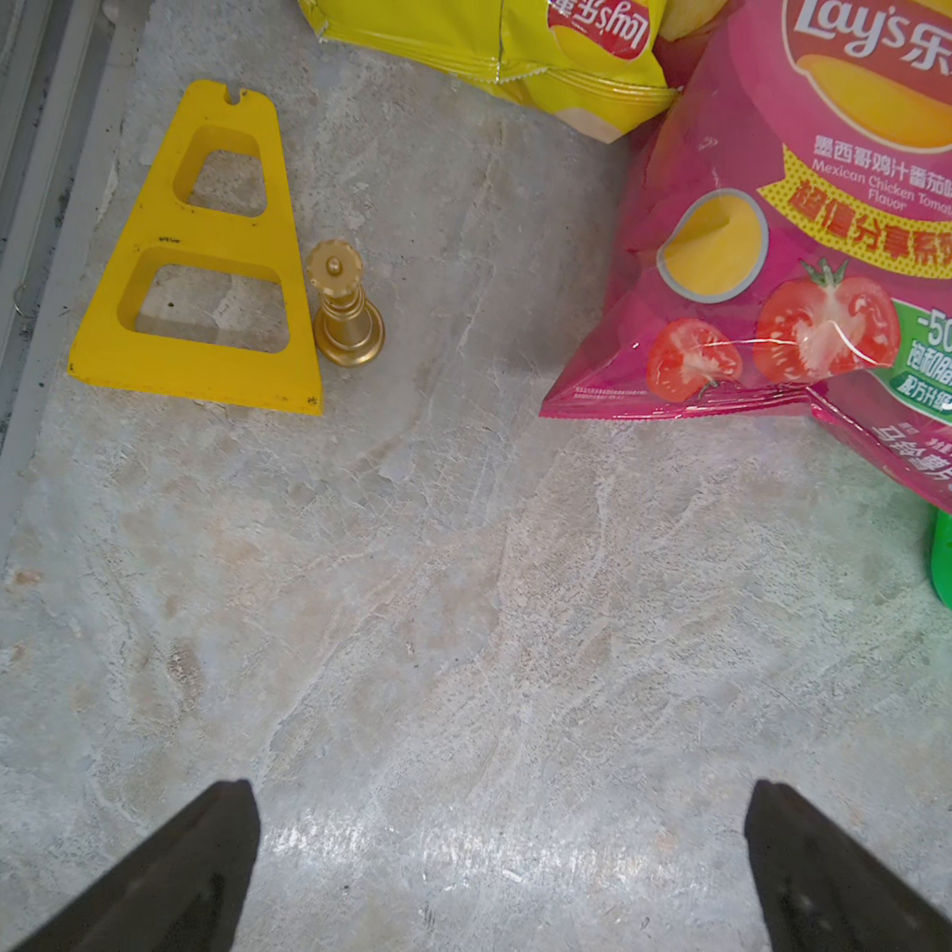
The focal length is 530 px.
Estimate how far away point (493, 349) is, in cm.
26.1
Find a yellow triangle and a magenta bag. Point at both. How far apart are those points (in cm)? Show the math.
Yellow triangle: pixel (172, 232), depth ≈ 22.2 cm
Magenta bag: pixel (818, 236), depth ≈ 19.7 cm
Offset across the image ≈ 25.5 cm
Depth offset = 22.2 - 19.7 = 2.5 cm
Distance = √(offset across the image² + depth offset²) = √(25.5² + 2.5²) = 25.6 cm
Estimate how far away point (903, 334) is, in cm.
19.9
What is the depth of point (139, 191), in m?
0.236
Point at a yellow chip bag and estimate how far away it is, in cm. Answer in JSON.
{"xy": [563, 57], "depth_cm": 21.7}
